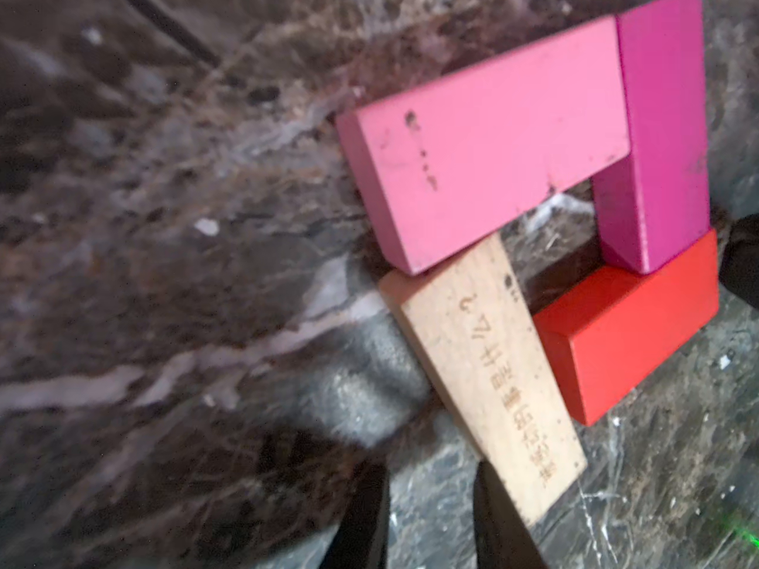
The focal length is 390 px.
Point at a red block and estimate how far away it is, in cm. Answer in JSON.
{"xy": [630, 328], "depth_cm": 10.6}
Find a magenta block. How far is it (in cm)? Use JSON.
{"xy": [656, 132], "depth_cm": 9.5}
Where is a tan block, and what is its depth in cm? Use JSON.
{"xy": [488, 369], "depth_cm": 8.7}
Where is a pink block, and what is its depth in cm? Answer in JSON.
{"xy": [488, 143], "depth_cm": 7.4}
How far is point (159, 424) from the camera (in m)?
0.072
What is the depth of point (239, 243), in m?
0.072
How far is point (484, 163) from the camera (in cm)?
7.5
